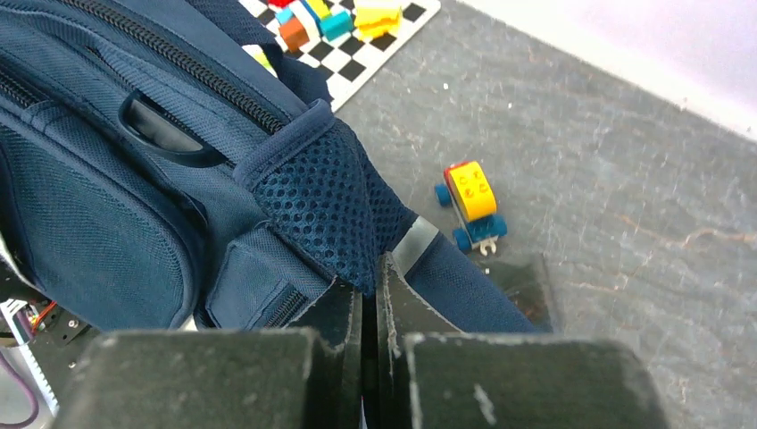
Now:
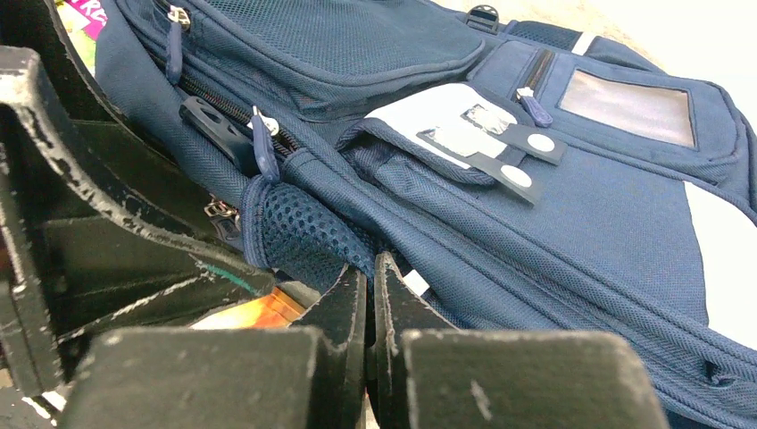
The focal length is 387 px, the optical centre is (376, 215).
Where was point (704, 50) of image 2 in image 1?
[671, 64]
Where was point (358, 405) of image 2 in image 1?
on the gripper
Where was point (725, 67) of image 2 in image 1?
[698, 76]
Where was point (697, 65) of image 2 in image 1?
[672, 79]
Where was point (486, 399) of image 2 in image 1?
on the gripper
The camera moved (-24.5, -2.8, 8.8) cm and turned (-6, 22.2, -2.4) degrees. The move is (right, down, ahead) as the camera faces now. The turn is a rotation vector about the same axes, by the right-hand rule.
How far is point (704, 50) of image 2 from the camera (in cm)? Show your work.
Match in image 1: (671, 64)
Lens distortion: small
Corrected for the turn = (671, 64) rotated by (6, -22.2, 2.4) degrees = (493, 56)
Parallax in x = 493 - 704 = -211 px
Pixels from centre = 493 - 376 = 117 px
Depth = (focal length · move right - pixels from centre · move ahead) / parallax = (387 · (-24.5) - 117 · 8.8) / (-211) = (-9481.5 - 1029.6) / (-211) = -10511.1 / (-211) = 49.8 cm
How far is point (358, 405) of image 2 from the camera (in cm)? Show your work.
Match in image 1: it moves with the camera, so can't triangulate
Depth ≈ 6.1 cm
